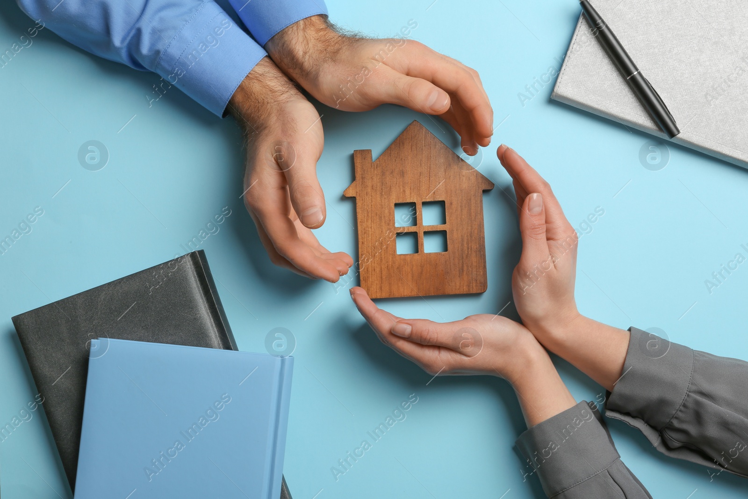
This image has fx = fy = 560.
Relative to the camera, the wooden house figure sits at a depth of 15.5 inches.
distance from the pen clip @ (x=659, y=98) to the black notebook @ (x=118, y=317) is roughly 16.0 inches
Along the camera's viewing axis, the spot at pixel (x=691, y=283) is 16.0 inches out.
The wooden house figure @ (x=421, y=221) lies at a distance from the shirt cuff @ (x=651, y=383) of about 7.4 inches.
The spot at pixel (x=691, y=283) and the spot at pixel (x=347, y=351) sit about 10.1 inches from each other.
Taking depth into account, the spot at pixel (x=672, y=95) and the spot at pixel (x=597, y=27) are 2.8 inches apart.
